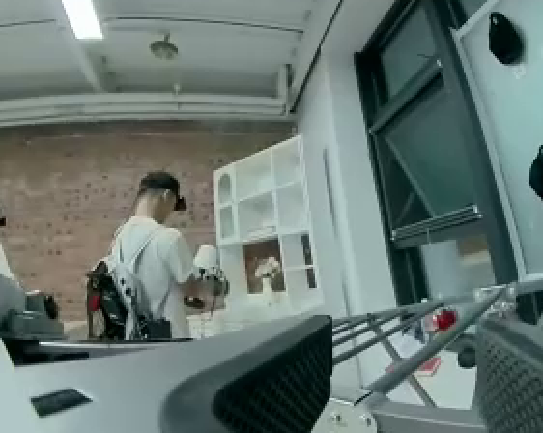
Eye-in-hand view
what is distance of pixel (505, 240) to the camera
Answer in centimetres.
88.6 centimetres
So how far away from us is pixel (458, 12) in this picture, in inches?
42.4 inches
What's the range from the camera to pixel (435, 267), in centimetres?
165.1 centimetres
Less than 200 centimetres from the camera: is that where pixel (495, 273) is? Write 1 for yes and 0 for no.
1
